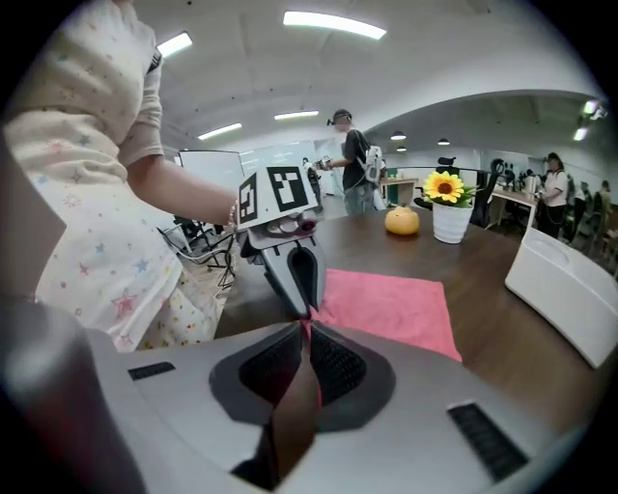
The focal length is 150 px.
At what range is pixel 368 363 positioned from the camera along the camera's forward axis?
0.05 meters

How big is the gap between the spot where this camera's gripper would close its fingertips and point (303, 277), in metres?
0.12

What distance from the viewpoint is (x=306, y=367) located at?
0.455ft

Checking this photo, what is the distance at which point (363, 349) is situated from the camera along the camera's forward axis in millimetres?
63

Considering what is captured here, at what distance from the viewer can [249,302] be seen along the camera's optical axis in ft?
0.82

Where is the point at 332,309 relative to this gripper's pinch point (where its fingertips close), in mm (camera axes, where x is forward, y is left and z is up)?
(102, -44, -34)

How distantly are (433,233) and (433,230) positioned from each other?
3.6 centimetres

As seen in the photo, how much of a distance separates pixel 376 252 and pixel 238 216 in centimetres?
30.0

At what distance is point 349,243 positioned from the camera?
0.39 m

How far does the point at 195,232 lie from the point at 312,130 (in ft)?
15.99

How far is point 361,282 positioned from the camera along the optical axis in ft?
0.82

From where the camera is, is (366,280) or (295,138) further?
(295,138)

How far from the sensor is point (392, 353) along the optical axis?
55 millimetres

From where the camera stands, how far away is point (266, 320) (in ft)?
0.68

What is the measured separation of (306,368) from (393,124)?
5.23m

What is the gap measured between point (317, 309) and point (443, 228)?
0.38 m

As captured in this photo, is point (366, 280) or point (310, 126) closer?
point (366, 280)

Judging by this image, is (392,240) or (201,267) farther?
(201,267)

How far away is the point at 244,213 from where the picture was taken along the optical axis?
0.16 m

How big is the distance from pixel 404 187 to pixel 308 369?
11.444 ft

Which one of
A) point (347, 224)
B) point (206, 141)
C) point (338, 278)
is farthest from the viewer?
point (206, 141)

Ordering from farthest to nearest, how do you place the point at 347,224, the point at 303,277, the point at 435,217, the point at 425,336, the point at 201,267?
the point at 201,267
the point at 347,224
the point at 435,217
the point at 303,277
the point at 425,336

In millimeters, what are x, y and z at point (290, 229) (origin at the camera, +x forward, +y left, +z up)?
(183, 23, 28)

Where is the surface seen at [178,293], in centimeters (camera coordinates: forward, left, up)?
(14.4, 16.3, -5.4)

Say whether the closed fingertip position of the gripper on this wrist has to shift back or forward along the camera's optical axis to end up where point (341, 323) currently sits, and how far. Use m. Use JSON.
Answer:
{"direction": "forward", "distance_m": 0.075}

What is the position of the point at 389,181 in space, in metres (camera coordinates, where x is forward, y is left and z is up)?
(2.335, -1.501, 1.277)

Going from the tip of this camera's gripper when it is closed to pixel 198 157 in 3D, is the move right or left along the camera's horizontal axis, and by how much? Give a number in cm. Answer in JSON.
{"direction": "left", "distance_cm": 148.6}
